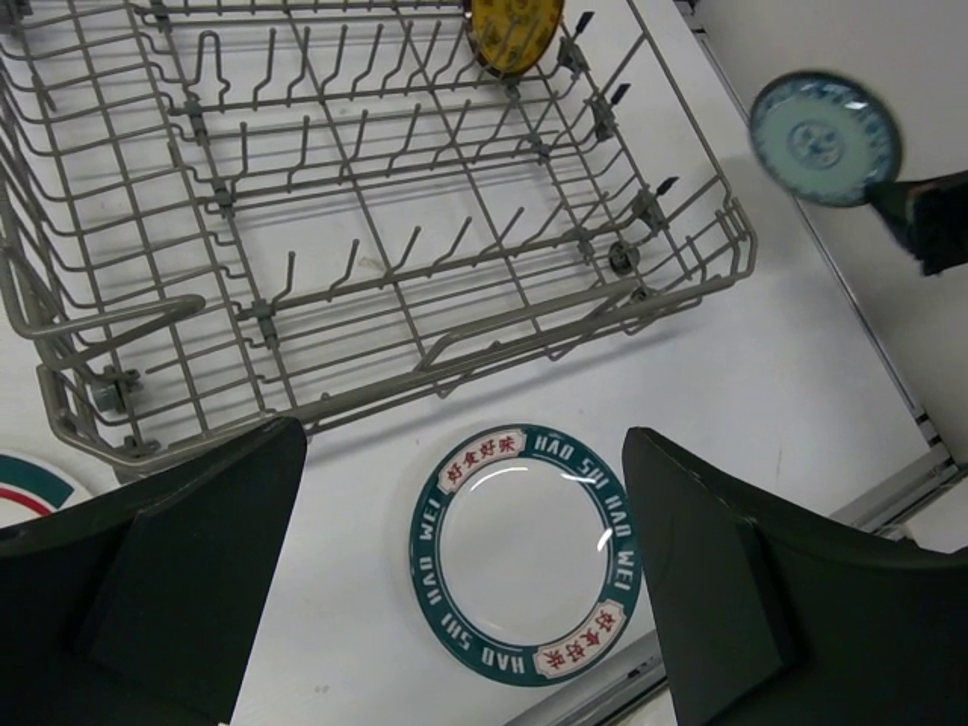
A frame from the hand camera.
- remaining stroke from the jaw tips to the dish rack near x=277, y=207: 34 centimetres.
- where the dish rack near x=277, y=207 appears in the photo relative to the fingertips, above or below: Above.
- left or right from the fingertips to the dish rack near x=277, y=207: Left.
